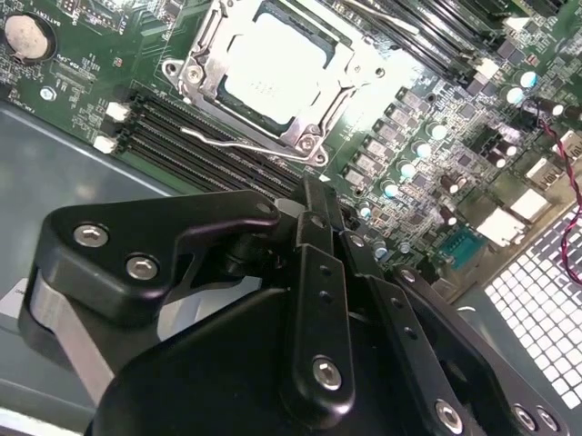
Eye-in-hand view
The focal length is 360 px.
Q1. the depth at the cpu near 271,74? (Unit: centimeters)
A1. Roughly 18.5 cm.

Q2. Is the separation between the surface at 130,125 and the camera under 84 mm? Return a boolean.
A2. False

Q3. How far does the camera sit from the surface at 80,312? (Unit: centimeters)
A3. Looks like 6.7 cm.

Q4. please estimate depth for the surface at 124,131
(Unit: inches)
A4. It's roughly 7.6 in from the lens.

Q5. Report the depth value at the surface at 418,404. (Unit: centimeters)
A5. 6.5 cm.

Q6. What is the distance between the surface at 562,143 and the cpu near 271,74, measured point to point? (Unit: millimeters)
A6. Estimated: 161 mm.

